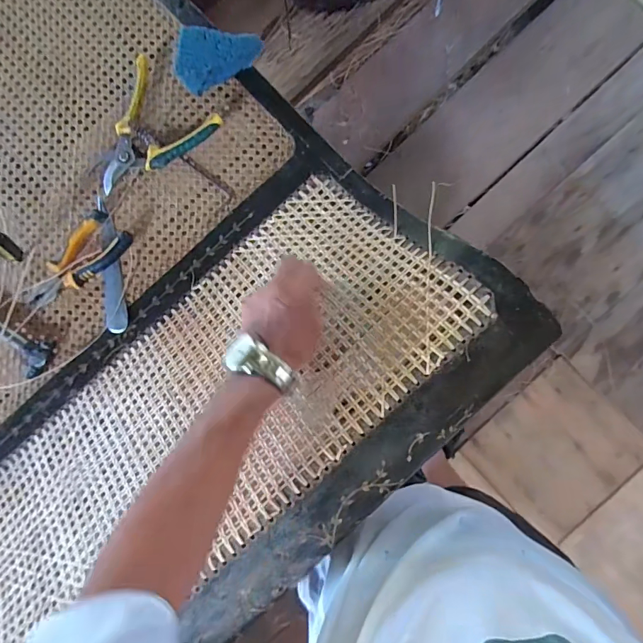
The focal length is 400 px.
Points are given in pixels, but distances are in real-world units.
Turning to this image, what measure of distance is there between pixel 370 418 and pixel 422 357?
0.081 m

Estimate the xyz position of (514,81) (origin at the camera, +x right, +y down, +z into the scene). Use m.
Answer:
(0.644, -0.800, 1.347)

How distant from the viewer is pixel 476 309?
0.412 meters

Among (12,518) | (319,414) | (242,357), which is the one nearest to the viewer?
(242,357)

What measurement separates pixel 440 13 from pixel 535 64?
0.358 metres

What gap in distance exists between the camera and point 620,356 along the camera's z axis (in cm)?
118.2

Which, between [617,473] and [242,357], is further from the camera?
[617,473]

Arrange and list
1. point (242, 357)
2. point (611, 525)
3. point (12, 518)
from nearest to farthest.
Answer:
point (242, 357), point (12, 518), point (611, 525)

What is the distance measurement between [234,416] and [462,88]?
141.0 centimetres

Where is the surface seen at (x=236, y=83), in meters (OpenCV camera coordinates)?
(-0.117, -0.326, 0.555)

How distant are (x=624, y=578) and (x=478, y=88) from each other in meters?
1.536

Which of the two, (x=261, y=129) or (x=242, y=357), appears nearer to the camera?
(x=242, y=357)

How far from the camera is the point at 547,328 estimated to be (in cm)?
41.2

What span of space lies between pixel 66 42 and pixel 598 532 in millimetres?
1632

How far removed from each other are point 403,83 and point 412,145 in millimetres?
189

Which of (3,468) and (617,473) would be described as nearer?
(3,468)

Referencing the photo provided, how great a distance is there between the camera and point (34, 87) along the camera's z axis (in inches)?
21.97

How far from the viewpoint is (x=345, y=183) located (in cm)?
55.0

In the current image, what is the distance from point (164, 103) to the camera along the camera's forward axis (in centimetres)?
55.5

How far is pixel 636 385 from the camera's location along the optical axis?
1162 mm

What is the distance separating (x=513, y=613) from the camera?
0.282 meters

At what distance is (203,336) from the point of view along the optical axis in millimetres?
517

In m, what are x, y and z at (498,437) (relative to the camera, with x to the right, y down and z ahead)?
(0.525, 0.345, 1.195)
